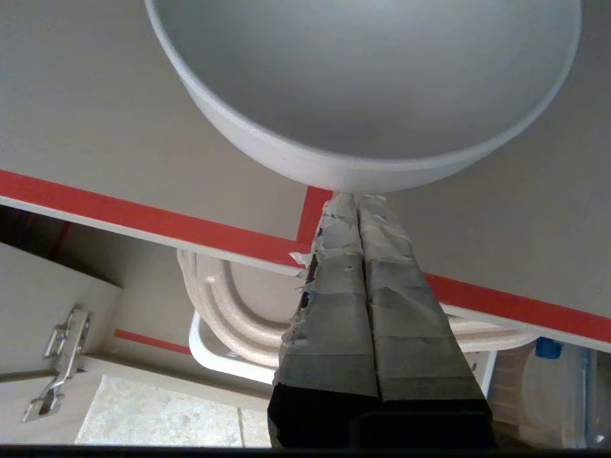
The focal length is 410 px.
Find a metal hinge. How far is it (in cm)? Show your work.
Location: (68, 336)
Edges: (42, 417), (77, 309)
Apparent size = √((77 − 42)² + (417 − 309)²) = 114 px
True size ≈ 11.3 cm
Depth = focal length × true size ÷ apparent size = 410 × 11.3 ÷ 114 = 40.6 cm
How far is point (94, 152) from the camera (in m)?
0.149
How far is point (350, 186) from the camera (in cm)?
12.0
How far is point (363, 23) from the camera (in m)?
0.149
